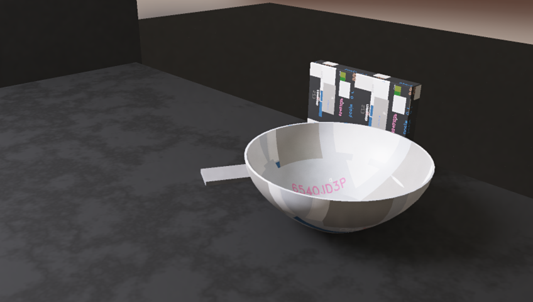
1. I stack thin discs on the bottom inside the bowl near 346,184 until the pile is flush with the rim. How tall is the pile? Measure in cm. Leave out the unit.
5.4
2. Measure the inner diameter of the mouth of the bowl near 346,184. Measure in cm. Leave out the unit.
15.2
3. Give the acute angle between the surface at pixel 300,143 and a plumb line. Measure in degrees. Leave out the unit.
31
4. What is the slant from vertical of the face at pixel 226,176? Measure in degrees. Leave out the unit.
88
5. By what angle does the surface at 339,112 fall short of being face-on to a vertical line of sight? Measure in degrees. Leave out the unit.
90
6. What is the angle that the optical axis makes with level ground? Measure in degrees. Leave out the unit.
24
